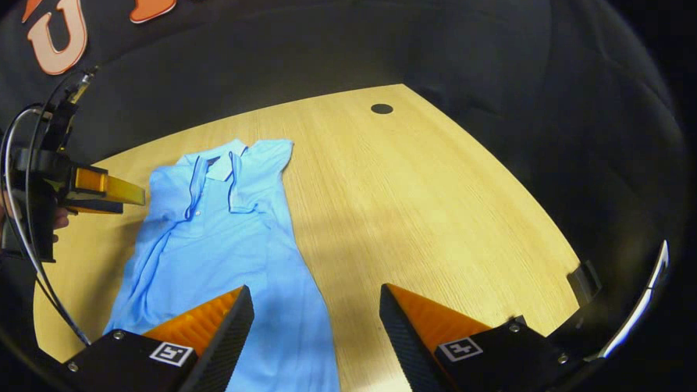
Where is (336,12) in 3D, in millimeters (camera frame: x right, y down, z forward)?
(-5, -442, 399)

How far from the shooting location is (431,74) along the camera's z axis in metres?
0.596

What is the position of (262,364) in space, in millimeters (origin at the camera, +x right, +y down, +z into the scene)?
(-81, 207, 198)

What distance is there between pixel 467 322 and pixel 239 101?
25.85 inches

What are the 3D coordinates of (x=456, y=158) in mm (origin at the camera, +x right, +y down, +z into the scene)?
(199, -74, 419)

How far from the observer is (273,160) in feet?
1.411

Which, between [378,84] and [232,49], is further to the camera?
[378,84]

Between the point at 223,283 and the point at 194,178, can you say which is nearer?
the point at 223,283

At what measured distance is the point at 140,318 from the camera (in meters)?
0.210

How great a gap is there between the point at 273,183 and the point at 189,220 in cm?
15.6

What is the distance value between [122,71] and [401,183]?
0.674m

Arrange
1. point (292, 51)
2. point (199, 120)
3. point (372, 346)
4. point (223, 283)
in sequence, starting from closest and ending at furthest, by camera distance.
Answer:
point (372, 346) < point (223, 283) < point (292, 51) < point (199, 120)

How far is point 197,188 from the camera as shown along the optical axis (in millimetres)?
376

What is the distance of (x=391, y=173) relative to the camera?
40.1cm

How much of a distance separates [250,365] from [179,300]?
134 millimetres

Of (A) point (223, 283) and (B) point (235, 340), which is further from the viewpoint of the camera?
(A) point (223, 283)

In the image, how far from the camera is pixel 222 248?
0.304 m

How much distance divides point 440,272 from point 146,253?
409 millimetres

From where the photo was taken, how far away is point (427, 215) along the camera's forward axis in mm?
339

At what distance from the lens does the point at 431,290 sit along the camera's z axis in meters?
0.261

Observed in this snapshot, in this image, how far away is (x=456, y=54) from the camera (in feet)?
1.717

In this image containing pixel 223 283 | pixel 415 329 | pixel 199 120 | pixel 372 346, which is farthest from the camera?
pixel 199 120

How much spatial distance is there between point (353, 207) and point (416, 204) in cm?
9.2
